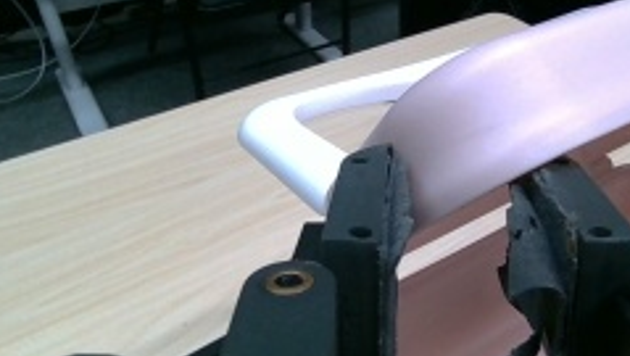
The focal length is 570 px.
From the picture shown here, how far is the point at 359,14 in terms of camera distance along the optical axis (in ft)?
7.035

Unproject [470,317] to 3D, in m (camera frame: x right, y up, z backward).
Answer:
(0.081, -0.072, -0.289)

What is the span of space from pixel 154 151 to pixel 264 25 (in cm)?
162.2

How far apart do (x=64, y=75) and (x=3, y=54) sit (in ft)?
1.293

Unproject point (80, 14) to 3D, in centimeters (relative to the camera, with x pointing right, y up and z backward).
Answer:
(-67.6, 48.0, -179.2)

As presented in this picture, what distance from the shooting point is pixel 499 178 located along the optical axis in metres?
0.091

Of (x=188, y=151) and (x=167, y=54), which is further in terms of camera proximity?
(x=167, y=54)

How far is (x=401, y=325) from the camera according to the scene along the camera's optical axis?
259 mm

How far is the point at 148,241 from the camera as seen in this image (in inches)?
17.50

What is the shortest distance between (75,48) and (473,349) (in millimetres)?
1894

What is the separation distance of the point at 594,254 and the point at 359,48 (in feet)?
6.321

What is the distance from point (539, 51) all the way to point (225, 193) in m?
0.405

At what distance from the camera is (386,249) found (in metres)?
0.078

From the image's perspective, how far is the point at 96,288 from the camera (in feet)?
1.357

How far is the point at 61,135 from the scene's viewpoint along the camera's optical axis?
5.243 feet

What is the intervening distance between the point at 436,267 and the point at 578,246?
178mm

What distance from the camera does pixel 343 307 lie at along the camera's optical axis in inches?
3.01

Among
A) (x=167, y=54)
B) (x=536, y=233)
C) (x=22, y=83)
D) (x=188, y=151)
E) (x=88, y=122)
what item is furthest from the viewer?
(x=167, y=54)

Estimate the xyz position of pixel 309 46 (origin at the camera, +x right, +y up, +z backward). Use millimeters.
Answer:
(-12, 442, -1937)

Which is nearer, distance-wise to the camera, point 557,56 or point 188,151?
point 557,56

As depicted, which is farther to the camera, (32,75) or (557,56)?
(32,75)

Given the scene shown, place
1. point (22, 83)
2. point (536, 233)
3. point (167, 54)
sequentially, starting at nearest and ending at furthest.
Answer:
point (536, 233), point (22, 83), point (167, 54)

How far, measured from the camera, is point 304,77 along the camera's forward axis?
61.9 cm
